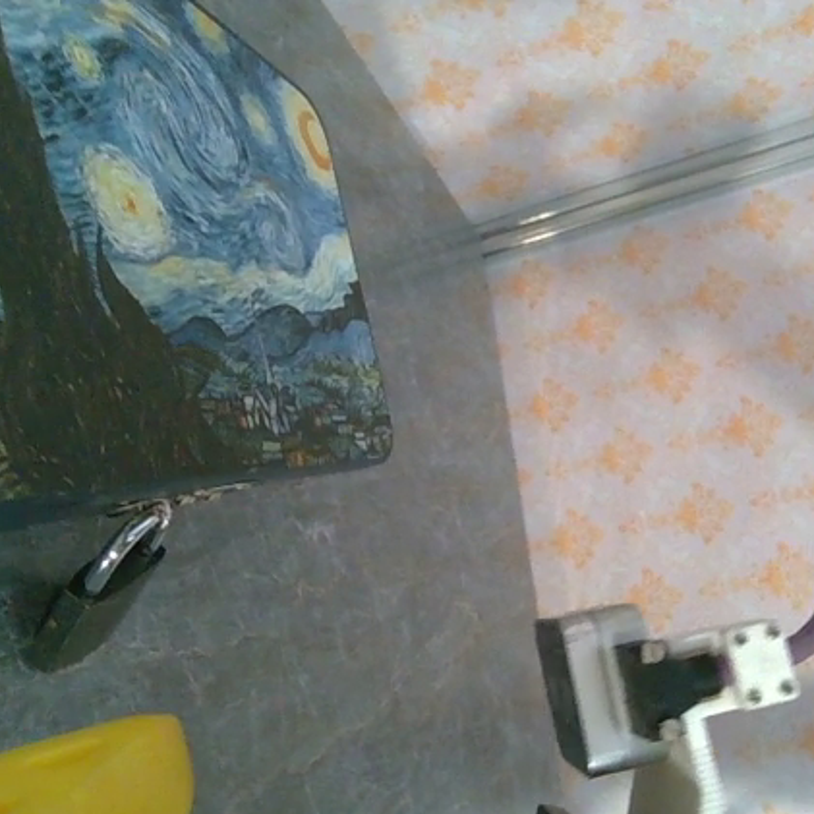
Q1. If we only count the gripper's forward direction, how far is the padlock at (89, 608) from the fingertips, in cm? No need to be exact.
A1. 8 cm.

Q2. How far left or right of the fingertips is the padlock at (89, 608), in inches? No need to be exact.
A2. Left 4 in.

